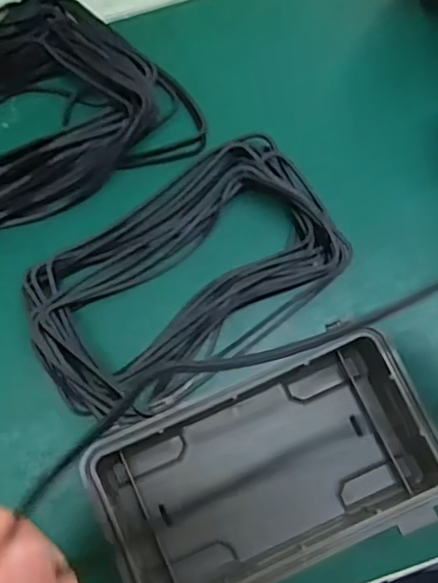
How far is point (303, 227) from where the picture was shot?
34.2cm

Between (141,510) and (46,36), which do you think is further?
(46,36)

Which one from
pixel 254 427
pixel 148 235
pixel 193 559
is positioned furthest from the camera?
pixel 148 235

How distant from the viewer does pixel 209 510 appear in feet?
0.93

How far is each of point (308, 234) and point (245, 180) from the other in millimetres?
51

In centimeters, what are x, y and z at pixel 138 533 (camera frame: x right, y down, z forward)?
(-4.3, 12.9, 26.9)

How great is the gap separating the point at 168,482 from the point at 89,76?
25.9cm

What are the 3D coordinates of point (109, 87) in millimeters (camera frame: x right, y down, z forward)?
(-71, -128, 360)

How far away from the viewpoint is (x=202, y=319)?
0.33m

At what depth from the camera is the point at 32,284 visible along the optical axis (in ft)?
1.04

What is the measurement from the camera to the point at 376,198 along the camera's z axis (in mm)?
455

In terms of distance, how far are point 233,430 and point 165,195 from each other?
0.508 feet

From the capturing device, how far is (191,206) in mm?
351

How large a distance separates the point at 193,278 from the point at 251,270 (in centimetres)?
3.7

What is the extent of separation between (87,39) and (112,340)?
193 millimetres

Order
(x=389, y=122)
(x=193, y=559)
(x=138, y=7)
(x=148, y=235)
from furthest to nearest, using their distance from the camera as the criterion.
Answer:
1. (x=389, y=122)
2. (x=138, y=7)
3. (x=148, y=235)
4. (x=193, y=559)

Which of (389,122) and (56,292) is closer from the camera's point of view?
(56,292)

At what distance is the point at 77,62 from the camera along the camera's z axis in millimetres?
362

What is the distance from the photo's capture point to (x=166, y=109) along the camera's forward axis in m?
0.36

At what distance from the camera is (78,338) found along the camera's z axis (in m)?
0.31

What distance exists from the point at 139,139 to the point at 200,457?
0.20 meters

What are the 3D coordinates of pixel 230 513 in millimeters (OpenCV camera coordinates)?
(6, 123, 283)
